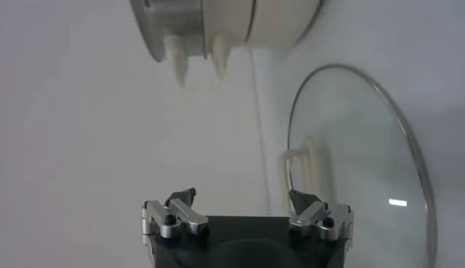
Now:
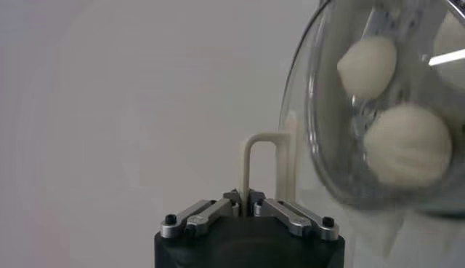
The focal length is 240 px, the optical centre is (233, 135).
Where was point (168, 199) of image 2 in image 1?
[89, 157]
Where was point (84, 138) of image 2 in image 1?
out of view
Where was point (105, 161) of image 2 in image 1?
[22, 133]
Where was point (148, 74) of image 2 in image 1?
[51, 51]
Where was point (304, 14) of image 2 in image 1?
out of view
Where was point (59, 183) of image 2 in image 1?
out of view
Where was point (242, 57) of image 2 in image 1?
[133, 24]
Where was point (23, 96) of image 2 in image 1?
out of view
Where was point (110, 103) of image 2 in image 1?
[19, 81]
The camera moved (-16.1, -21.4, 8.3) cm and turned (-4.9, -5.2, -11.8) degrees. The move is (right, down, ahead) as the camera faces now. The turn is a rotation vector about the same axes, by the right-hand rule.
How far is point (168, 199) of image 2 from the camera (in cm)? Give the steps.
Match in image 1: (89, 157)
Lens distortion: small
Corrected for the turn = (89, 157) rotated by (4.9, 5.2, 11.8) degrees = (118, 110)
Shift in y = 110 - 199 = -89 px
Pixels from centre = 110 - 135 = -25 px
Depth = (focal length * move down - pixels from centre * move ahead) / shift = (240 * (-21.4) - (-25) * 8.3) / (-89) = (-5136 - (-207.5)) / (-89) = -4928.5 / (-89) = 55.4 cm
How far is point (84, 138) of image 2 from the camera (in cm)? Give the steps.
Match in image 1: out of view, so can't triangulate
Depth: about 53.1 cm
